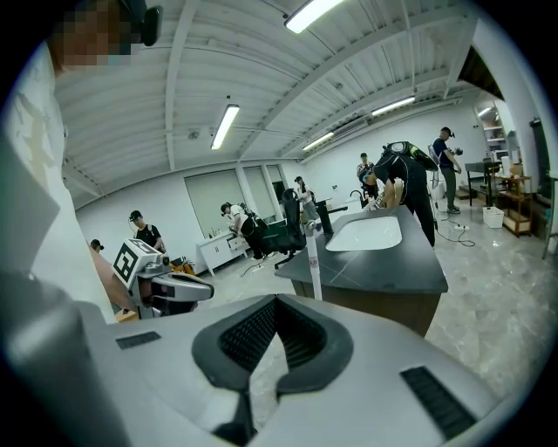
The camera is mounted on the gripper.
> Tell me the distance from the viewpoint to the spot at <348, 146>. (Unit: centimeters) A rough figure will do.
389 cm
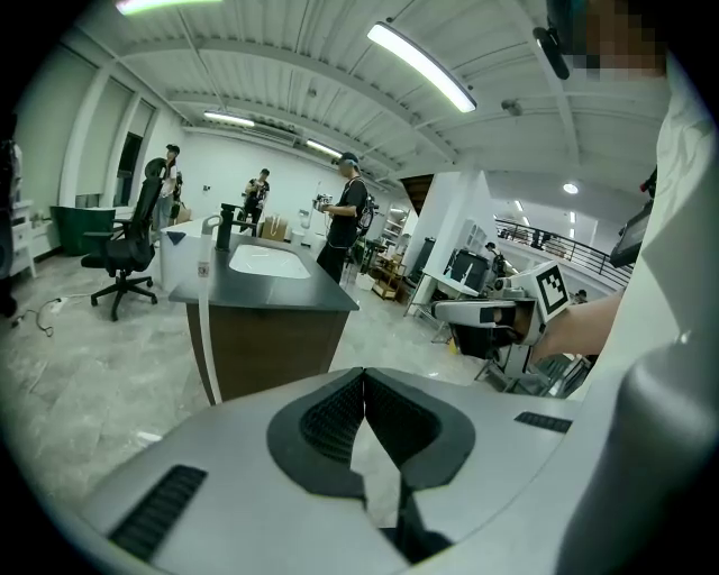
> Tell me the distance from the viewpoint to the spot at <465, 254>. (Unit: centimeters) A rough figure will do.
257 cm
